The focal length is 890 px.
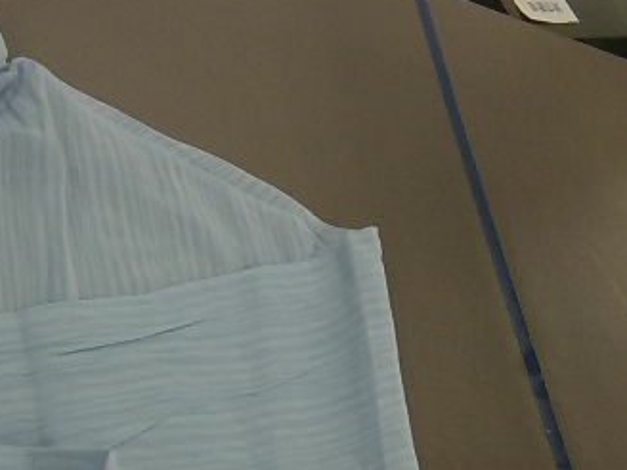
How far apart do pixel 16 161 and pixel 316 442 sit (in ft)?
0.545

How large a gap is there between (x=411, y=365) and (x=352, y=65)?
0.609 feet

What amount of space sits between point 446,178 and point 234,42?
141mm

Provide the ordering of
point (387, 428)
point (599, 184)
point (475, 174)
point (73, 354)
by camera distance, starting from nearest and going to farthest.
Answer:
point (73, 354), point (387, 428), point (475, 174), point (599, 184)

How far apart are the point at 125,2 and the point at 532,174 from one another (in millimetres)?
269

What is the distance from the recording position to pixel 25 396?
0.298 m

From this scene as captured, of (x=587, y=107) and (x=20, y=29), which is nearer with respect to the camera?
(x=20, y=29)

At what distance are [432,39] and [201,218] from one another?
25.4cm

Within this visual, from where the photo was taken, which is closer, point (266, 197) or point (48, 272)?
point (48, 272)

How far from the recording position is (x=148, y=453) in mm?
315

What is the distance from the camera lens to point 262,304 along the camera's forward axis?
0.385 m

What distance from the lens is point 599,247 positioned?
0.568 metres

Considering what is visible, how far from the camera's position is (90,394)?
12.35 inches

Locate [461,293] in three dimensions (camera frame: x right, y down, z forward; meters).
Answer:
(0.076, 0.031, 0.469)

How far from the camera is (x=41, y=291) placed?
325mm

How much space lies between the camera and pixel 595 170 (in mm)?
614

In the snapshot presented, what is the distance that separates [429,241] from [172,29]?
0.169m

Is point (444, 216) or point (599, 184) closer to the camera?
point (444, 216)

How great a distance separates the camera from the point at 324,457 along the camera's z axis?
359mm

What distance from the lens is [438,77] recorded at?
56.4 cm

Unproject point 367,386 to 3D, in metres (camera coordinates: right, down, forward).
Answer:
(0.024, 0.067, 0.392)

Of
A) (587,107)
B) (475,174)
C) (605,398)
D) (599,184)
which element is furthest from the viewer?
(587,107)

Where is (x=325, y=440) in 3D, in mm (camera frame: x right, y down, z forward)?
(5, 85, 365)
